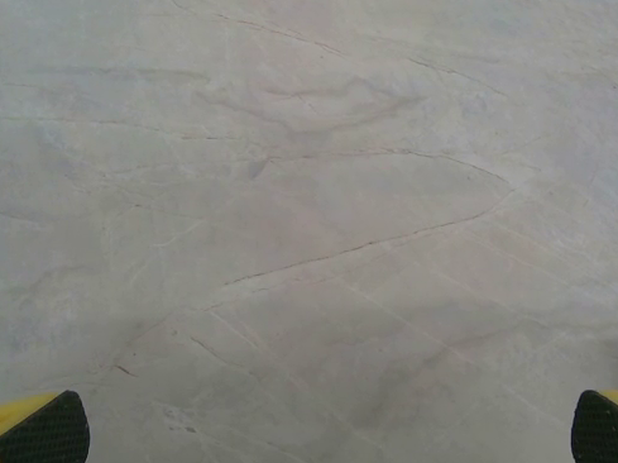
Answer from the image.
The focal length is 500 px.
Looking at this photo, what's the depth of the point at (x=109, y=205)?
a) 13.0 cm b) 25.9 cm c) 36.5 cm d) 18.4 cm
d)
Between the point at (x=109, y=205) and the point at (x=566, y=203), how far is it?
a) 10.2 cm b) 17.5 cm c) 30.1 cm
b)
Distance of the point at (x=566, y=203) from camera < 45 cm?
a) Yes b) No
a)
Looking at this photo, is the point at (x=607, y=424) or the point at (x=193, y=149) farther from where the picture was taken?
a) the point at (x=193, y=149) b) the point at (x=607, y=424)
a)
Judging by depth only, is the point at (x=114, y=219) nearer to the viewer than the point at (x=44, y=61)?
a) No b) Yes
b)
Is the point at (x=211, y=216) more distant from the camera than 13 cm?
a) No b) Yes
b)
